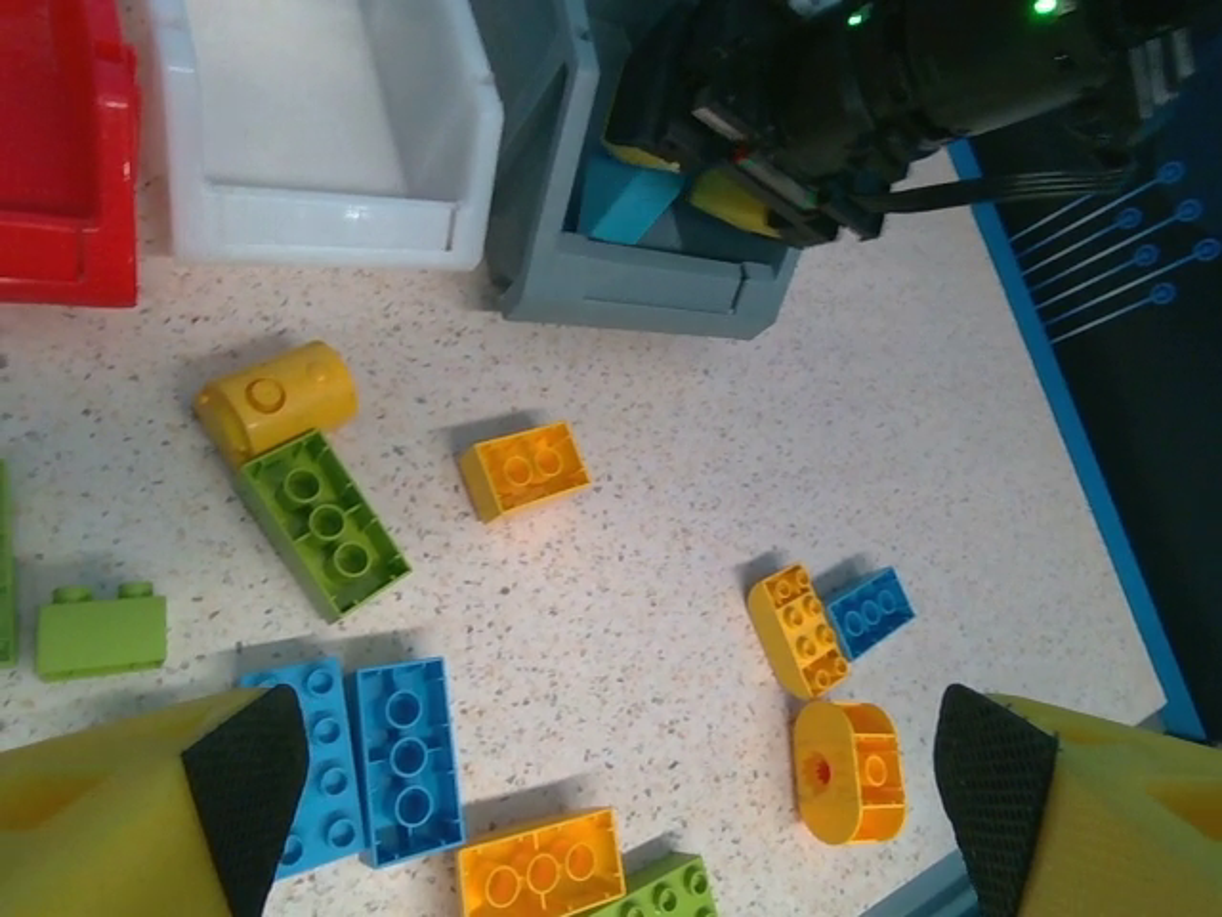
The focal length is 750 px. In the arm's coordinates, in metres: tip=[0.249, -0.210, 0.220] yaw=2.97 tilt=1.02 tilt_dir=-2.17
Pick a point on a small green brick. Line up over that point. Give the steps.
Small green brick: pixel (100, 631)
Going straight down, the gripper lands at: (285, 763)
Gap right in the image ≈ -0.063 m
Gap up in the image ≈ 0.033 m
Image right, in the arm's axes = (cos(yaw), sin(yaw)) = (cos(2.97), sin(2.97)) = (-0.985, 0.171)
Image up, in the arm's axes = (-sin(yaw), cos(yaw)) = (-0.171, -0.985)
Move = gap right * image right + gap up * image up = -0.063 * (-0.985, 0.171) + 0.033 * (-0.171, -0.985) = (0.056, -0.043) m
Target = tip + move = (0.249, -0.210) + (0.056, -0.043) = (0.305, -0.253) m
Distance to move = sqrt(0.056^2 + (-0.043)^2) = 0.071 m
Lined up already (within 0.02 m)? 0.071 >= 0.02, so no
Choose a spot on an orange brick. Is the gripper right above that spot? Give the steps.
Orange brick: pixel (537, 868)
Going straight down, the gripper lands at: (285, 763)
Gap right in the image ≈ 0.090 m
Gap up in the image ≈ -0.034 m
Image right, in the arm's axes = (cos(yaw), sin(yaw)) = (cos(2.97), sin(2.97)) = (-0.985, 0.171)
Image up, in the arm's axes = (-sin(yaw), cos(yaw)) = (-0.171, -0.985)
Move = gap right * image right + gap up * image up = 0.090 * (-0.985, 0.171) + (-0.034) * (-0.171, -0.985) = (-0.083, 0.049) m
Target = tip + move = (0.249, -0.210) + (-0.083, 0.049) = (0.166, -0.161) m
Distance to move = sqrt((-0.083)^2 + 0.049^2) = 0.096 m
Lined up (within 0.02 m)? 0.096 >= 0.02, so no
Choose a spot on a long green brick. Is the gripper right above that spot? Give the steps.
Long green brick: pixel (319, 520)
Going straight down, the gripper lands at: (285, 763)
Gap right in the image ≈ -0.006 m, ignoring height (the point only appears right of the landing spot because of the viewpoint)
Gap up in the image ≈ 0.081 m
Image right, in the arm's axes = (cos(yaw), sin(yaw)) = (cos(2.97), sin(2.97)) = (-0.985, 0.171)
Image up, in the arm's axes = (-sin(yaw), cos(yaw)) = (-0.171, -0.985)
Move = gap right * image right + gap up * image up = -0.006 * (-0.985, 0.171) + 0.081 * (-0.171, -0.985) = (-0.008, -0.081) m
Target = tip + move = (0.249, -0.210) + (-0.008, -0.081) = (0.241, -0.291) m
Distance to move = sqrt((-0.008)^2 + (-0.081)^2) = 0.081 m
Lined up (within 0.02 m)? 0.081 >= 0.02, so no
